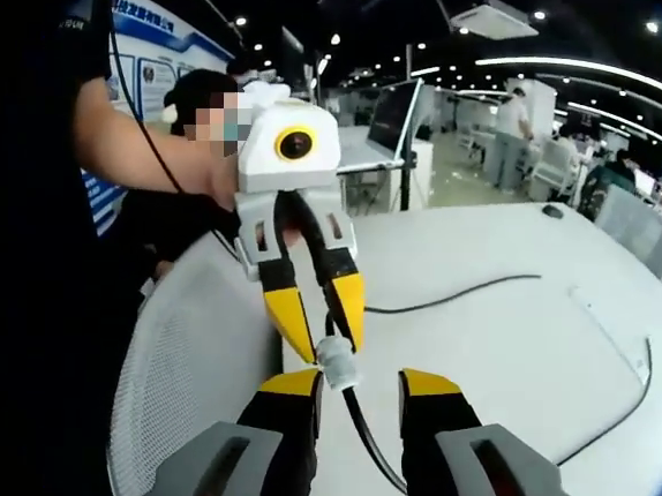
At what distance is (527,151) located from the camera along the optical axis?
2.286 metres

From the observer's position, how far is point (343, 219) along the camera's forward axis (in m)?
0.177

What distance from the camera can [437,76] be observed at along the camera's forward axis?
13.570 feet

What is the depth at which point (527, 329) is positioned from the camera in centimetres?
28.8

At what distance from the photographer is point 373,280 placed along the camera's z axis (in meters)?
0.443

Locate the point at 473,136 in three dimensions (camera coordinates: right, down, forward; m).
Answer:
(2.624, -2.126, 3.671)

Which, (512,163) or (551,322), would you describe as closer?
(551,322)

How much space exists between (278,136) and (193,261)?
0.237m

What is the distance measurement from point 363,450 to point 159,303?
0.276 m

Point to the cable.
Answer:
(362, 431)

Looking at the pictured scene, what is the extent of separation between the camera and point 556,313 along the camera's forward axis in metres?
0.295

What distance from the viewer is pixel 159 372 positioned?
175mm

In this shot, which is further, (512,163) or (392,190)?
(512,163)

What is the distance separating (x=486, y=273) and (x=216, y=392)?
0.502 metres

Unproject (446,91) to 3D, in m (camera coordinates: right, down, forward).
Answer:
(2.527, -3.576, 4.230)

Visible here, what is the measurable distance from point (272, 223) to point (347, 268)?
0.061 meters

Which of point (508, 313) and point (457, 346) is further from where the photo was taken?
point (508, 313)

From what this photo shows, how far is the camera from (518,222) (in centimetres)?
59.6
